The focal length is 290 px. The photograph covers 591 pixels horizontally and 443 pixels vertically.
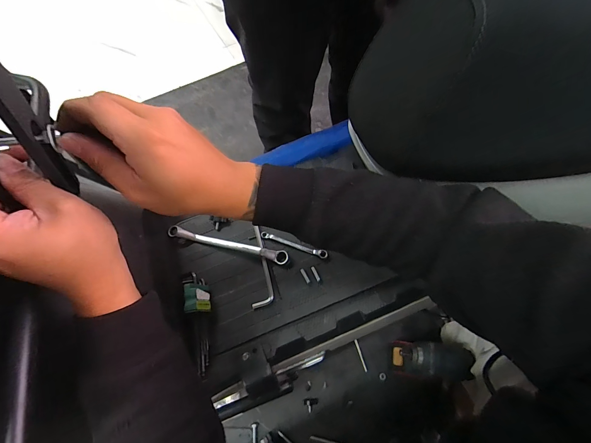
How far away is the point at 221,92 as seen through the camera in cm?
125.1

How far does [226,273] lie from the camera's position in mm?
564

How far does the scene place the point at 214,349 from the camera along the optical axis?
0.51 m

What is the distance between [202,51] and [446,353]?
6.040 ft

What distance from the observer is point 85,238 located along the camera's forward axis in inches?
9.08

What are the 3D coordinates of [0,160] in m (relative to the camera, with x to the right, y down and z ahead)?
(-0.232, -0.048, 0.225)

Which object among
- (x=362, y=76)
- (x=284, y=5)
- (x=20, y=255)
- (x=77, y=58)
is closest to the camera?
(x=20, y=255)

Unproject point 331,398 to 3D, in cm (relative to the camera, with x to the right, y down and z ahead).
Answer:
(9.5, 47.1, 76.1)

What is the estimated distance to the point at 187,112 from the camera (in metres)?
1.24

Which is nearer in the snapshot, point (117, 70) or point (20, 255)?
point (20, 255)

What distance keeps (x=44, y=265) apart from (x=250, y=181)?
171 millimetres

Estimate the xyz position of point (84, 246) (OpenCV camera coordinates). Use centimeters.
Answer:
(-16.9, 2.0, 22.9)

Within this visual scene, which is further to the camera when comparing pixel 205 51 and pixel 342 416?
pixel 205 51

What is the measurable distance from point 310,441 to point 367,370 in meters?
0.23

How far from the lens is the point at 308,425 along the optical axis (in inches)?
28.90

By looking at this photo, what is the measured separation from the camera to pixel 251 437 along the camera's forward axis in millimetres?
732

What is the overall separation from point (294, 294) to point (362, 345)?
396 millimetres

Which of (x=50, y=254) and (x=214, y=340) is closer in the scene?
(x=50, y=254)

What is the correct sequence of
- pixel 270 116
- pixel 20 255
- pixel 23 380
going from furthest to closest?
1. pixel 270 116
2. pixel 23 380
3. pixel 20 255

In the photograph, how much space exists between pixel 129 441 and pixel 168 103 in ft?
4.23

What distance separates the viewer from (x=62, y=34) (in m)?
1.60

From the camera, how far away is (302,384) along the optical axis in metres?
0.77

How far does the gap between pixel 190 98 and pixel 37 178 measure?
3.871 feet
